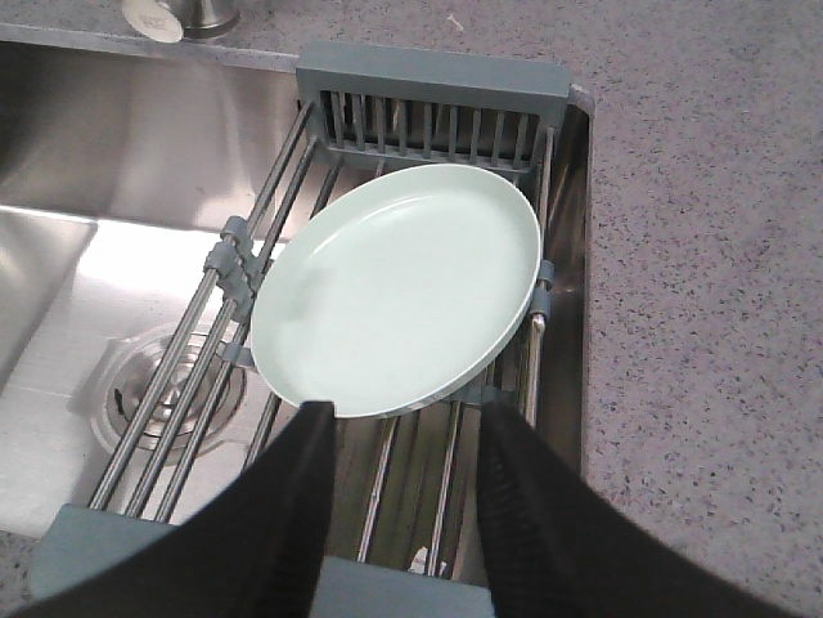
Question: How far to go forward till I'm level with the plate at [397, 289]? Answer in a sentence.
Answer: To be level with the plate at [397, 289], the gripper must still advance 255 mm.

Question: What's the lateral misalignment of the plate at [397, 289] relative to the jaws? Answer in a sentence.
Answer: Measured sideways from the fingers, the position of the plate at [397, 289] is 6 mm left.

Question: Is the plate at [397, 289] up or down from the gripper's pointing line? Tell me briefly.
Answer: You'd move down.

